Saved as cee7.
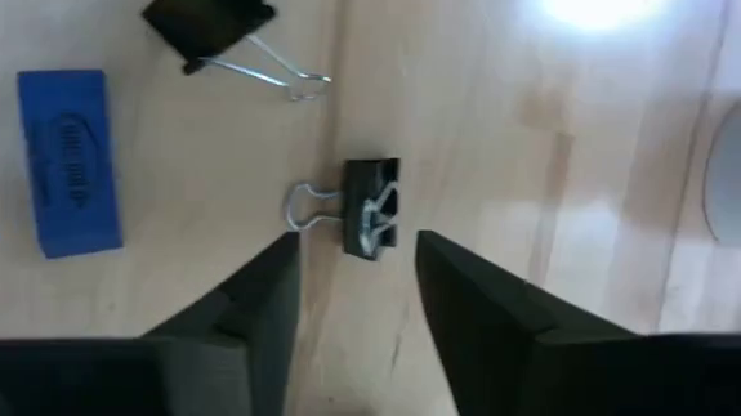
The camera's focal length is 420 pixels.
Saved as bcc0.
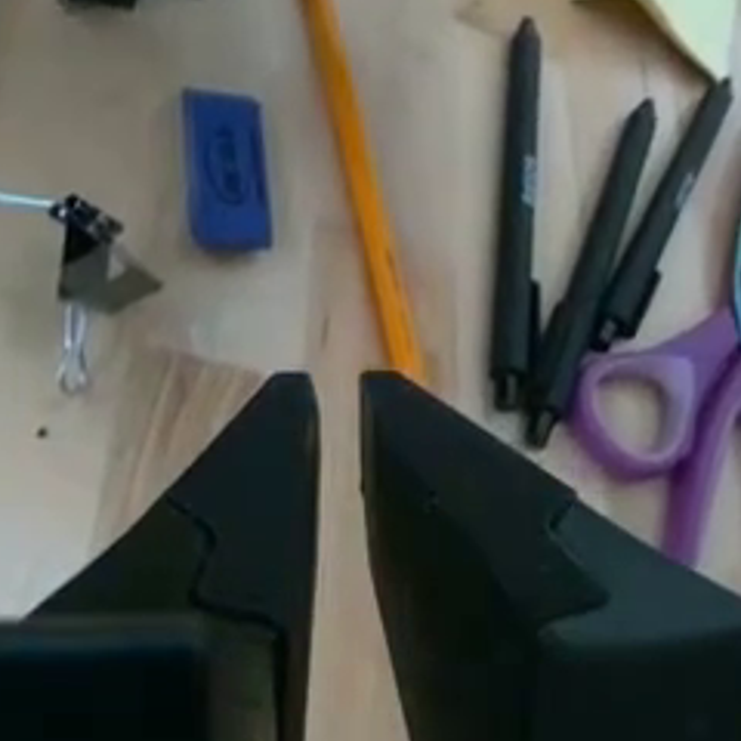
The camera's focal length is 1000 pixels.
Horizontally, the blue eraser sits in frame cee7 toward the left.
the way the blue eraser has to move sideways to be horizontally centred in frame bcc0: right.
